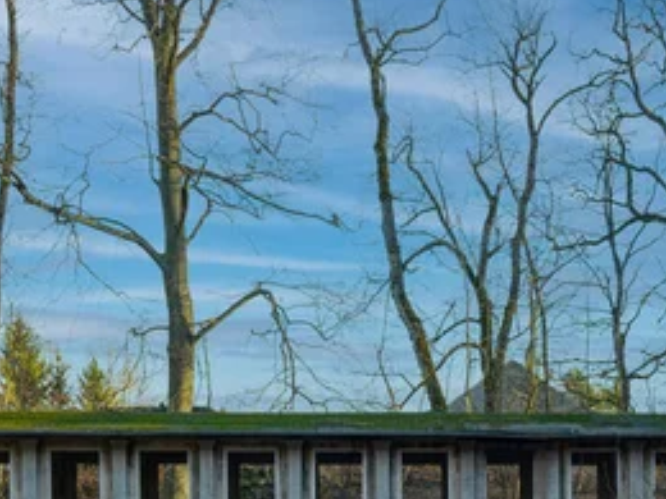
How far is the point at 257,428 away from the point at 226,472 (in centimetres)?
133

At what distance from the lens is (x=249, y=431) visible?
2521 cm

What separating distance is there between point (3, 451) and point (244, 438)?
4.14 meters

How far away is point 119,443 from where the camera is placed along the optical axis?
85.2ft

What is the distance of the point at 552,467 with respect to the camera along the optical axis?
25762 mm

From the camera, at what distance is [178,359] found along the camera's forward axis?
31.9 metres

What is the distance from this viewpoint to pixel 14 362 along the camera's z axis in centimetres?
5048

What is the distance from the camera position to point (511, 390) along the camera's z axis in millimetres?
46189

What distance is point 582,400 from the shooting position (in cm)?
4264

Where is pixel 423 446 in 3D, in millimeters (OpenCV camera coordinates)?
(1558, 3401, 26068)

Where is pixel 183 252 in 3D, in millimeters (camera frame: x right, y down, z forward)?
(-3159, 70, 32875)

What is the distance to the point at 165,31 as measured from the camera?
33.6m

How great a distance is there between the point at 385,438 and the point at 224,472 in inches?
110

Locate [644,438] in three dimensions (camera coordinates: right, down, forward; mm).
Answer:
(5310, 3234, 25500)

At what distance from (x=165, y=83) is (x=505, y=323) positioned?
11355 millimetres

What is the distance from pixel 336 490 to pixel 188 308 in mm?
8768

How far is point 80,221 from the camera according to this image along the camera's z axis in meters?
32.2
